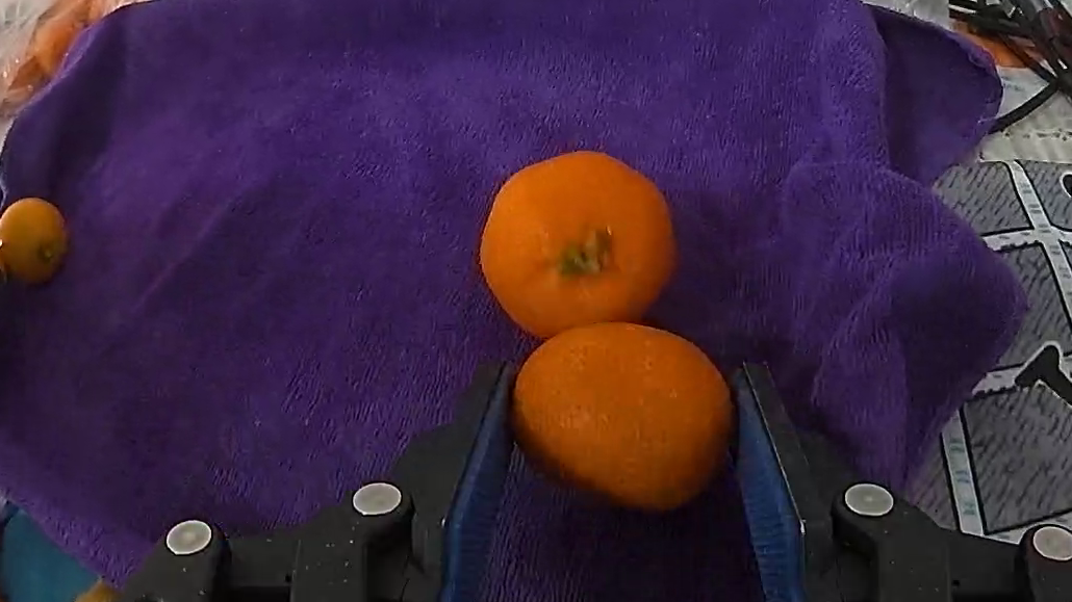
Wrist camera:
**Question:** How wide does the hand have to open to take the bigger orange at <623, 415>?
**Answer:** It's about 3.8 cm across.

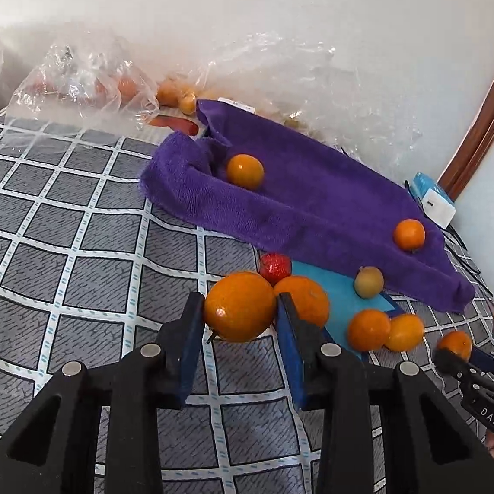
**Question:** How wide does the hand have to open to take the smooth round orange at <239, 306>?
**Answer:** It's about 3.2 cm across.

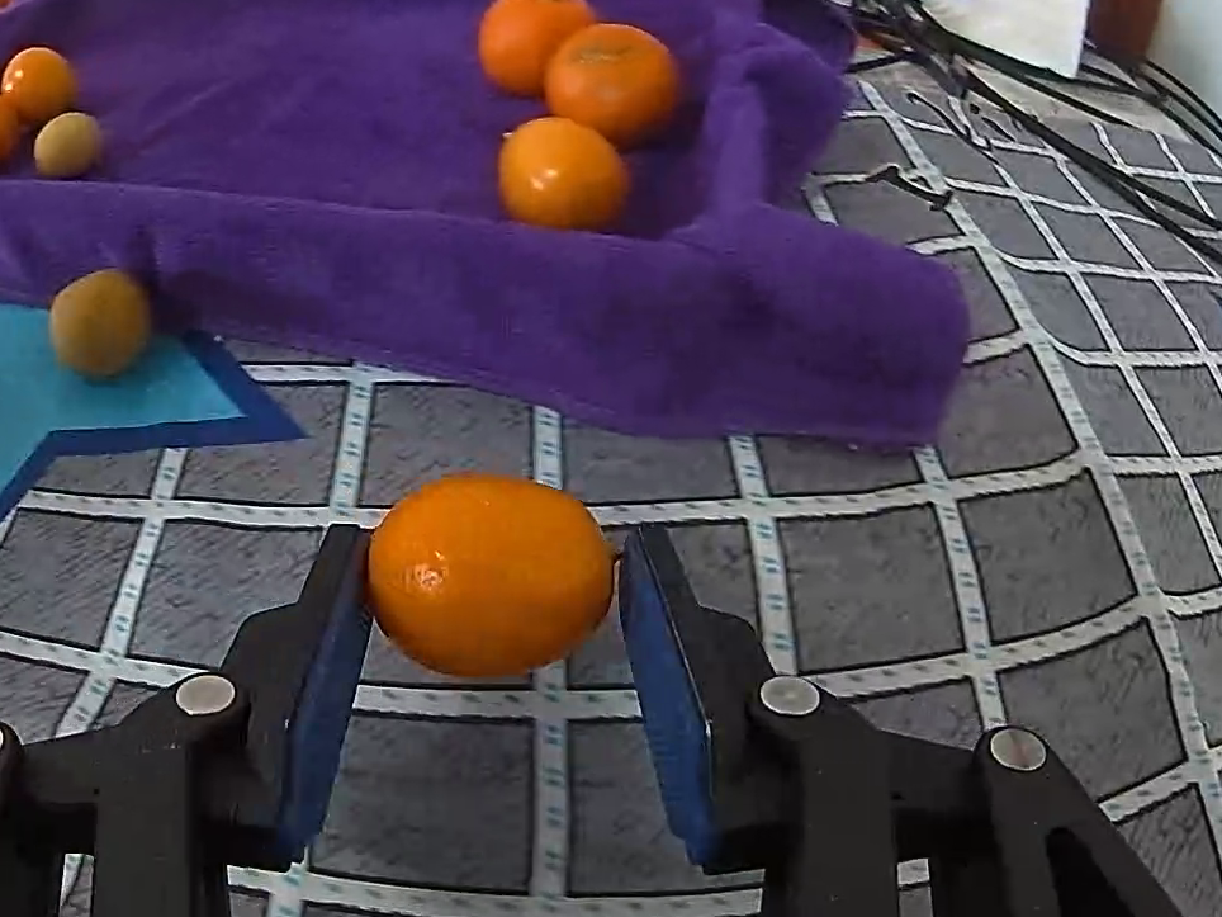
**Question:** How wide does the hand have to open to take the mandarin at <489, 577>?
**Answer:** It's about 3.6 cm across.

